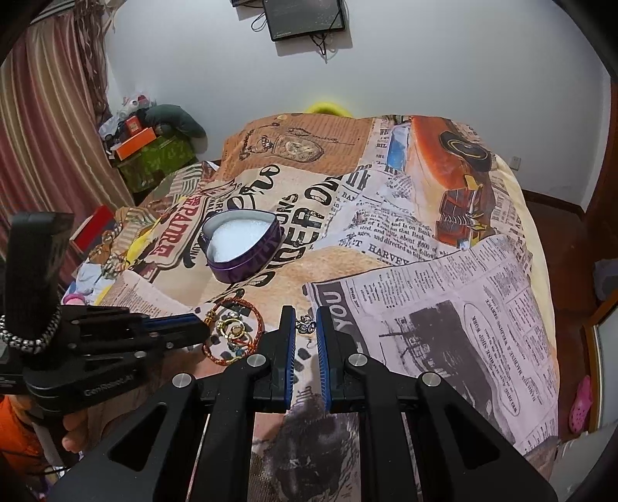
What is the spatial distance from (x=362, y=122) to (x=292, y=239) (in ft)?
1.789

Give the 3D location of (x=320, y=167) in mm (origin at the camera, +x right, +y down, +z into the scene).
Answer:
(40, -177, 459)

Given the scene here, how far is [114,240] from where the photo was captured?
761mm

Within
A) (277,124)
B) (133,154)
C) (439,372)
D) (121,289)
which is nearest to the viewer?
(439,372)

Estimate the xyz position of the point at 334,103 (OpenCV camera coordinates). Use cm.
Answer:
(19.0, -86.3, 115.2)

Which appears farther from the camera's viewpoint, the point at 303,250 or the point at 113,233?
the point at 113,233

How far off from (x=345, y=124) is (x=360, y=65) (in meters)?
0.706

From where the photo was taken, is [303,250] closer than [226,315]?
No

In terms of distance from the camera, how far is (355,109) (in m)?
1.149

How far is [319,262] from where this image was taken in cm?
23.6

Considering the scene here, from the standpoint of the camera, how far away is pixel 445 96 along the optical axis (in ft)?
2.945

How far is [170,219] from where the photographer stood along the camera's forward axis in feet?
1.169

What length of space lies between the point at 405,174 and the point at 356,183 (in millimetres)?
128

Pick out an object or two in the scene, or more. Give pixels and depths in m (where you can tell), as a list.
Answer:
- bedspread [425, 270]: 0.239 m
- bracelet [232, 336]
- small silver earring [306, 324]: 0.184 m

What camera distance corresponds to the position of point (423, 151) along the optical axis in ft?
1.650

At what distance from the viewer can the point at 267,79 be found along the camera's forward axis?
1120 millimetres

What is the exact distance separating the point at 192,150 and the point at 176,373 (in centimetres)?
189.6

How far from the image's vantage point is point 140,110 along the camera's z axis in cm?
107.8
